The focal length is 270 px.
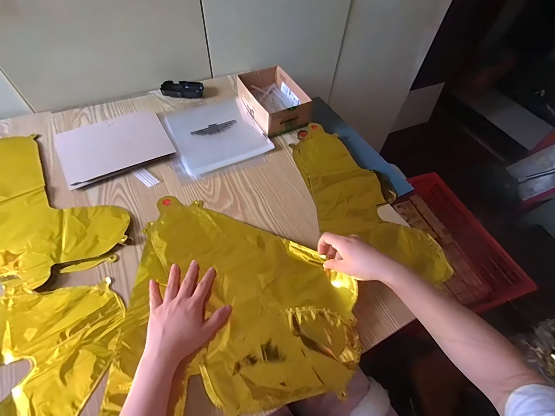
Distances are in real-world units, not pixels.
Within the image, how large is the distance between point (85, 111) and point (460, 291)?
49.78 inches

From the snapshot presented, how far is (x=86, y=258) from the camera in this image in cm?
47.8

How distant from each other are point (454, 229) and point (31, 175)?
1271mm

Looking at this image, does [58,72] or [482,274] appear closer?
[58,72]

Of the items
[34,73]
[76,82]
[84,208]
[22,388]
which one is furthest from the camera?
[76,82]

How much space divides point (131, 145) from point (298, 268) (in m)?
0.48

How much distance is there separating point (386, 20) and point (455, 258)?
1.08 metres

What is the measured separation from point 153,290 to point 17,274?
0.753ft

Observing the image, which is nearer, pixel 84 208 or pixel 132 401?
pixel 132 401

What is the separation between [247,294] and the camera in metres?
0.45

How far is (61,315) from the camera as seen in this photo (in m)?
0.42

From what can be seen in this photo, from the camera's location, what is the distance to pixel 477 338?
35.7cm

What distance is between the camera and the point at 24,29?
1.934 feet

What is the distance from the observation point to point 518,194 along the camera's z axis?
1.74 m

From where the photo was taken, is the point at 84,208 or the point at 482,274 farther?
the point at 482,274

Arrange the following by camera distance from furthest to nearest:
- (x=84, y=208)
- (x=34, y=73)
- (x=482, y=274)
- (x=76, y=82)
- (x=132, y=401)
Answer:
(x=482, y=274), (x=76, y=82), (x=34, y=73), (x=84, y=208), (x=132, y=401)

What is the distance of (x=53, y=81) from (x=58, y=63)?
46 millimetres

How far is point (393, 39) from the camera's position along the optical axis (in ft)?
4.27

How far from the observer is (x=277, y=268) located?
47.7 cm

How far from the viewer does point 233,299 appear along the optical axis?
448 millimetres

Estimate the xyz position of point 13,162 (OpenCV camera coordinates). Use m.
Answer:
(-0.569, -0.099, 0.591)

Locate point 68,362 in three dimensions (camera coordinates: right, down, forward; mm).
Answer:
(-297, 218, 387)

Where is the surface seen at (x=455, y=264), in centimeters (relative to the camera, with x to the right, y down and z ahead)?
(65.0, 20.7, 99.9)
